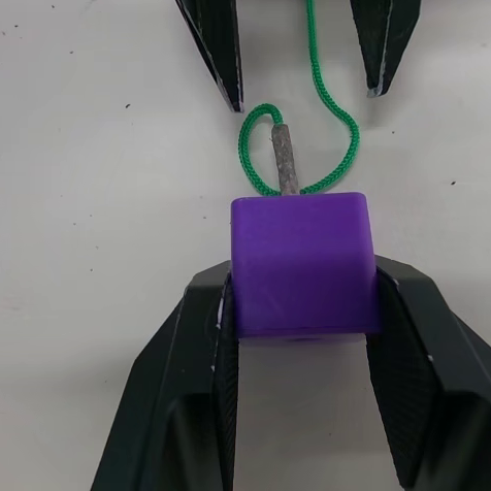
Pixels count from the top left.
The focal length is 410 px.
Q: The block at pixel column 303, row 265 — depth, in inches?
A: 3.1 in.
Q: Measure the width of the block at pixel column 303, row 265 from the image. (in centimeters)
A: 2.8 cm.
